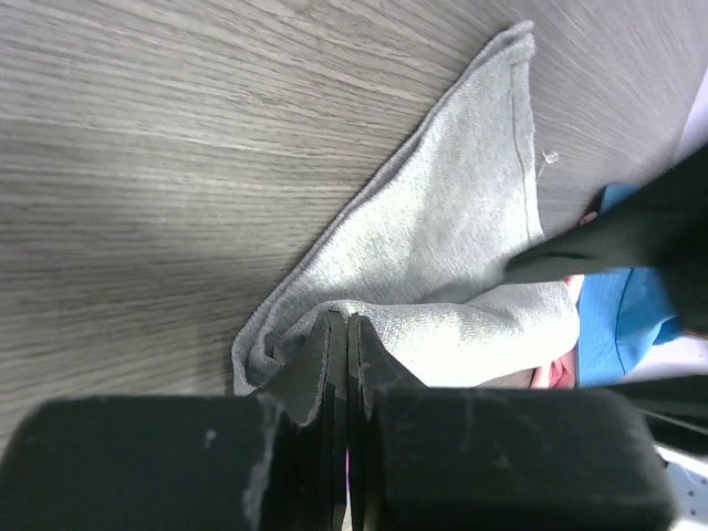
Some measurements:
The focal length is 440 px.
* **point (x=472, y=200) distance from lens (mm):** 223
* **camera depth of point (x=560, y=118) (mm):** 283
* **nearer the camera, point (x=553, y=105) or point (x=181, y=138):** point (x=181, y=138)
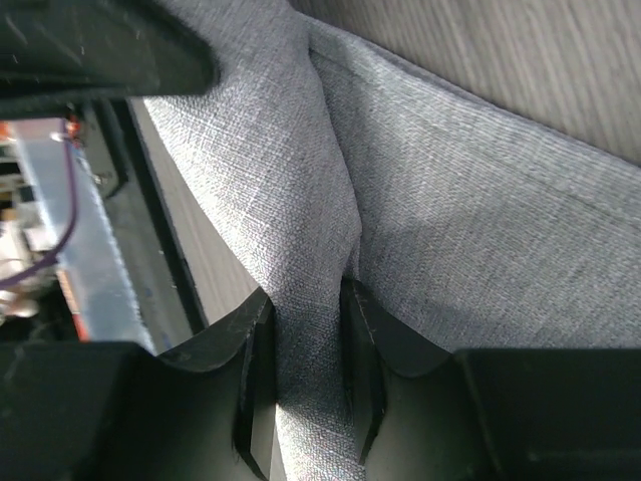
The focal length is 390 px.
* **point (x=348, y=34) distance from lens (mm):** 122
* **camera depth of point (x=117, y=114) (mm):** 293
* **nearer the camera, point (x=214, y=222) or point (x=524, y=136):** point (x=524, y=136)
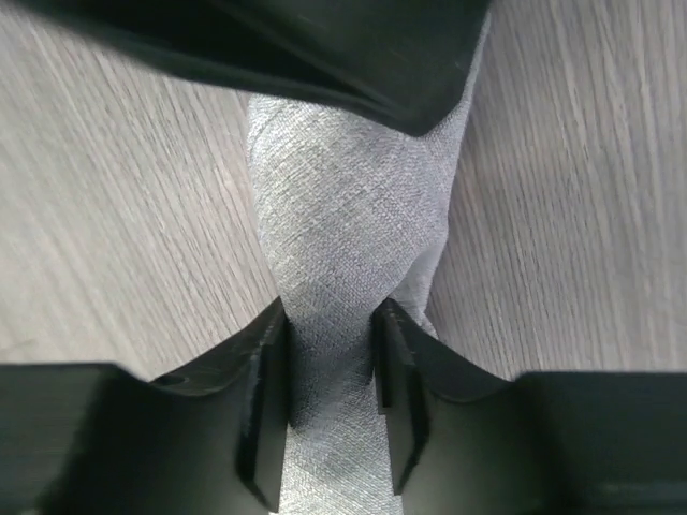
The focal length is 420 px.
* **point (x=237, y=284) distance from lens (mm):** 158
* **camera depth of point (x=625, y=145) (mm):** 133
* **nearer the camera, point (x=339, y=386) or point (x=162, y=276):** point (x=339, y=386)
